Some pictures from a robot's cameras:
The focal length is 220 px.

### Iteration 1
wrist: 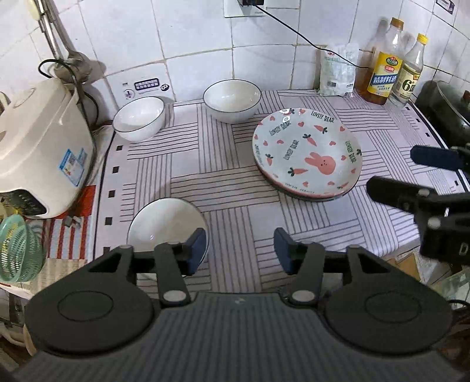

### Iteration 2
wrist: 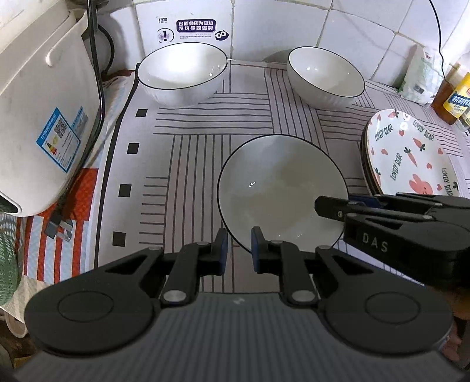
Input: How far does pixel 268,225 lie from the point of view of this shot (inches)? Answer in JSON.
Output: {"answer_in": 7.5}
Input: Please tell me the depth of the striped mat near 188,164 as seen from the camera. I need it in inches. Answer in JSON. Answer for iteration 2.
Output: {"answer_in": 9.8}
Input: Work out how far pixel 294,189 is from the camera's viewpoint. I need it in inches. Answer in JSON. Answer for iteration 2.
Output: {"answer_in": 8.0}
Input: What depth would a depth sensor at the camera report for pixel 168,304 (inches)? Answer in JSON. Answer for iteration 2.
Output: {"answer_in": 2.2}
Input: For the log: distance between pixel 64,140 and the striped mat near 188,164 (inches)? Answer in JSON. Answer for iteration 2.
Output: {"answer_in": 6.0}
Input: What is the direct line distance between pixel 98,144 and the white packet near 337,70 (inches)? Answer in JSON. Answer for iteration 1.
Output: {"answer_in": 23.8}
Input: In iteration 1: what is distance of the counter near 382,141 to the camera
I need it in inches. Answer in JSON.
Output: {"answer_in": 16.8}
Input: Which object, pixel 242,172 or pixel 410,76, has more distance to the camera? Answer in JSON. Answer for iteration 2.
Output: {"answer": "pixel 410,76"}
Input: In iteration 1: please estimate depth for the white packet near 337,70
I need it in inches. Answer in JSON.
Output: {"answer_in": 17.3}
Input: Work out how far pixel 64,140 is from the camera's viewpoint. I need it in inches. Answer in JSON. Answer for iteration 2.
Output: {"answer_in": 7.2}
